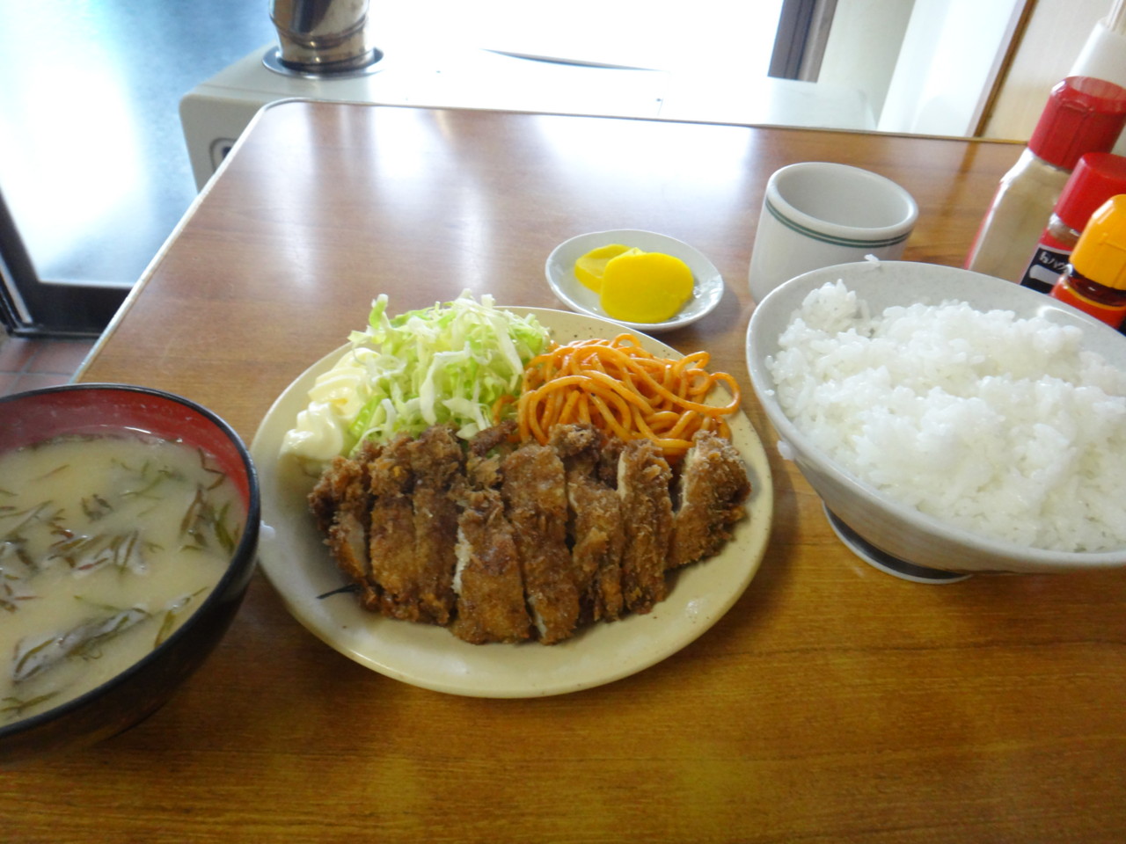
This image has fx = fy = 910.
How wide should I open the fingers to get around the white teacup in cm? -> 6.4 cm
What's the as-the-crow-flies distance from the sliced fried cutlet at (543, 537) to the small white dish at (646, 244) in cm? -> 28.9 cm
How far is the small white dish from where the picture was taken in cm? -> 60.3 cm
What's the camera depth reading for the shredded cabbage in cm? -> 47.3 cm
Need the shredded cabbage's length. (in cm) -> 14.4 cm
